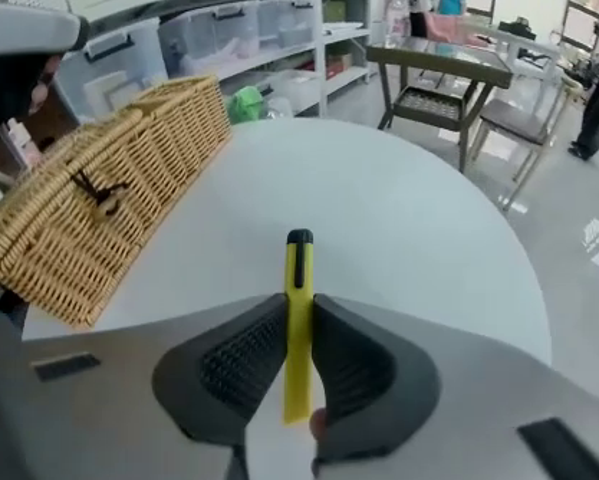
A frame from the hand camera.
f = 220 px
Need to know if the point at (351, 187) is further from the camera than the point at (174, 257). Reply YES or NO.
YES
Okay, the point at (420, 112) versus the point at (197, 35): which one's closer to the camera? Tell me briefly.
I'd say the point at (197, 35).
Is it the point at (433, 260) or the point at (354, 112) that's farther from the camera? Tell me briefly.
The point at (354, 112), by depth.
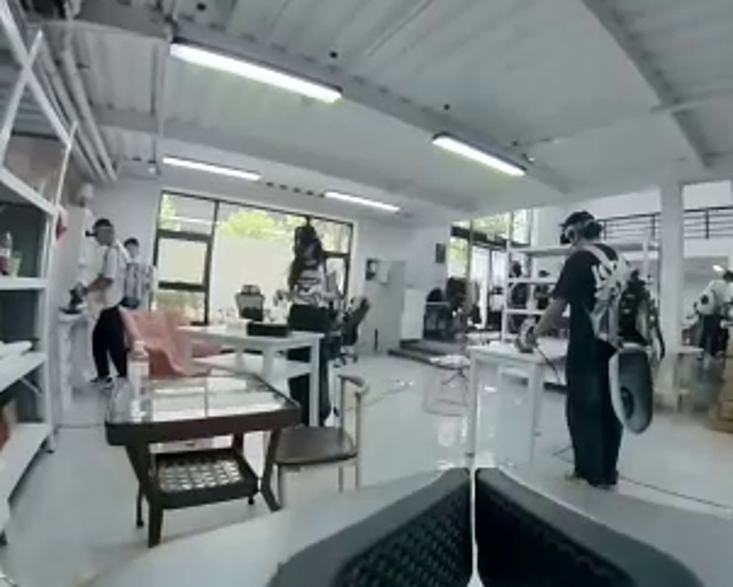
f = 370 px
Need to know if the point at (512, 47) is further from the camera than the point at (388, 74). Reply YES or NO.
NO
Okay, the point at (722, 15) versus the point at (702, 113): which one's closer to the camera? Tell me briefly.
I'd say the point at (722, 15).
Is it the point at (668, 485) or the point at (256, 54) that's farther from the camera? Tell me briefly.
The point at (256, 54), by depth.
